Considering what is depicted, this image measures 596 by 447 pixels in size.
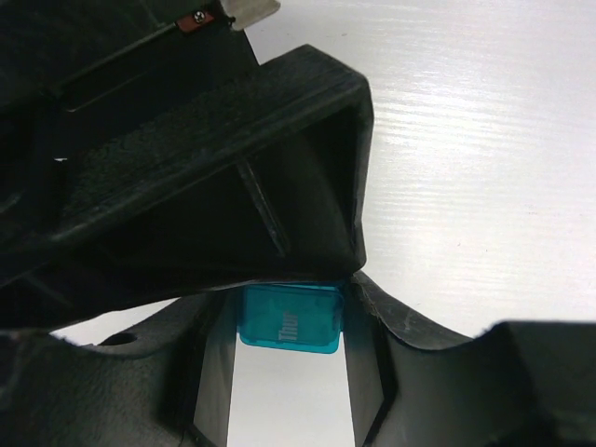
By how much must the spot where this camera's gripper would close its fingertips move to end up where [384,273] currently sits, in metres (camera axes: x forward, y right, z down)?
(0.051, 0.050, 0.008)

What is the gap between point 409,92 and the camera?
0.557 feet

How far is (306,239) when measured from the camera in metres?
0.10

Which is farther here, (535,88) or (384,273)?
(384,273)

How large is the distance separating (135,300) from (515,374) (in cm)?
7.1

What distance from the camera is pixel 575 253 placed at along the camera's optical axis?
0.19m

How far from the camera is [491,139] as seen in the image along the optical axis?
173mm

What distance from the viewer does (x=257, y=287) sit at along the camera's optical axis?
0.408ft

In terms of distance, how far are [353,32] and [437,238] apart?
109 millimetres

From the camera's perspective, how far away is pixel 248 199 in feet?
0.26

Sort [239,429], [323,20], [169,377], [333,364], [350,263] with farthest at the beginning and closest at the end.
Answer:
[239,429]
[333,364]
[323,20]
[350,263]
[169,377]

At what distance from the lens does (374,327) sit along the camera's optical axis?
0.276 feet

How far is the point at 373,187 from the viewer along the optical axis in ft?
0.61

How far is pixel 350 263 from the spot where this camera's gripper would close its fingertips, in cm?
3.9

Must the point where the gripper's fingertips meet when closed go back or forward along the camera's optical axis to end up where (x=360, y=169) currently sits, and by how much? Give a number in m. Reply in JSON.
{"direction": "back", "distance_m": 0.067}

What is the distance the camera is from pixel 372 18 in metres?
0.16

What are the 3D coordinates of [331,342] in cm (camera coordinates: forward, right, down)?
(13.0, 1.2, 4.2)

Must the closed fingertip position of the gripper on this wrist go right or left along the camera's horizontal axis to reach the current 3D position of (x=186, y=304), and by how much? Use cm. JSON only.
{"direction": "left", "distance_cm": 2.7}

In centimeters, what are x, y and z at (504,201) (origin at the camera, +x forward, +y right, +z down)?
(18.2, 10.3, -1.2)

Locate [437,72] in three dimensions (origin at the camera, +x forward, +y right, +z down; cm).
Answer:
(16.6, 6.3, -7.0)

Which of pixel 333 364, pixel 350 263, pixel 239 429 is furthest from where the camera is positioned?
pixel 239 429

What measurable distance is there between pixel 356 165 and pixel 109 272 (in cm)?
5.7

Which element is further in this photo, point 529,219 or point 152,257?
point 529,219

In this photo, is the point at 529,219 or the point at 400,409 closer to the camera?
the point at 400,409

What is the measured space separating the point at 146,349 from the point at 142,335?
1.5cm

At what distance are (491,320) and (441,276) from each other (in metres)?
0.04

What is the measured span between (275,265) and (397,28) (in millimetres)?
127
